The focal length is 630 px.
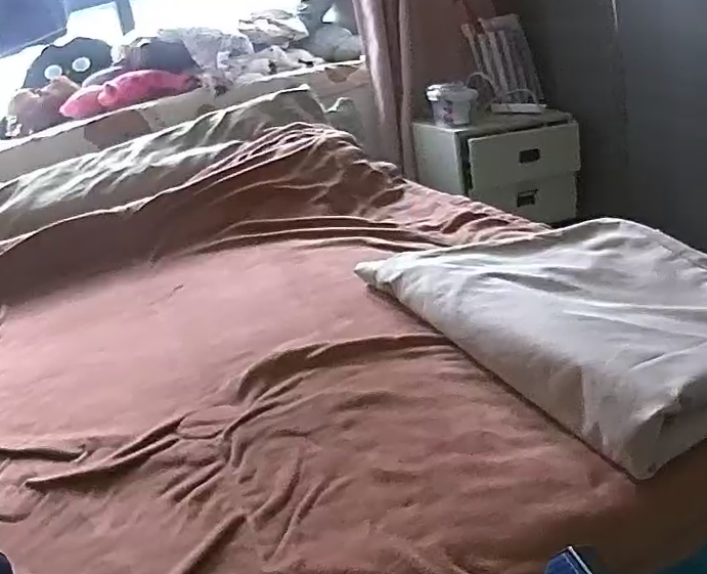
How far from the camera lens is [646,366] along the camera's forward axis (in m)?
0.357

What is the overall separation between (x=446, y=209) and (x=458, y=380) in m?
0.404

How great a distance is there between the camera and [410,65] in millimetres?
1403

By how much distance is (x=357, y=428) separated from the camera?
0.403 m

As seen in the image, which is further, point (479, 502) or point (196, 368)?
point (196, 368)

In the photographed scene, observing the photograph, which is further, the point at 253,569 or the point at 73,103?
the point at 73,103

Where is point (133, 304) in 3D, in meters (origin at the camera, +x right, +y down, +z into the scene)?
(-0.233, 0.016, 0.651)

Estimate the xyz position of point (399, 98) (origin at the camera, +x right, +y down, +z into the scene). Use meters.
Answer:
(0.113, -0.438, 1.442)

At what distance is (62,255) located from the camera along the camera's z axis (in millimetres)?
779

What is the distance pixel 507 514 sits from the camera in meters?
0.321

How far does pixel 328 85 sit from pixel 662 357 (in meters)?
1.233

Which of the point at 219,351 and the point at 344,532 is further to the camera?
the point at 219,351

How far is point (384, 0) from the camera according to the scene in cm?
136.9

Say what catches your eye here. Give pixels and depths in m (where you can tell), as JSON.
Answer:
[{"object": "white nightstand", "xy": [497, 156]}, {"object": "wrinkled rust-brown blanket", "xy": [124, 416], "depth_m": 0.443}, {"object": "folded beige cloth", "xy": [615, 319], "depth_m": 0.432}]

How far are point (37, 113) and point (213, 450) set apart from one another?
1.365 metres

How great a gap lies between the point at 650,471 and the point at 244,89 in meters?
1.270

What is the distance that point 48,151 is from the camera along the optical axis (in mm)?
1291

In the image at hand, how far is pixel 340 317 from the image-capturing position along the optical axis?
55.1 cm
